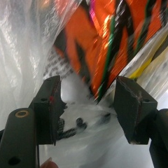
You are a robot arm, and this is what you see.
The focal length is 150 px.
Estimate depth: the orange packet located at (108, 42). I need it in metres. The depth is 0.096 metres.
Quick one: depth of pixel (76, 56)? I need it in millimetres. It's roughly 108 millimetres from the lens.
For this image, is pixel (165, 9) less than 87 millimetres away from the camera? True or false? False.
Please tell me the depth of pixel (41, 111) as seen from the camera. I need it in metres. Looks like 0.073 metres.
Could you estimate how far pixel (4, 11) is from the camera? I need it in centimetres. Estimated at 16.4 centimetres.
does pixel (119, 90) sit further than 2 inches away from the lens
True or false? True.
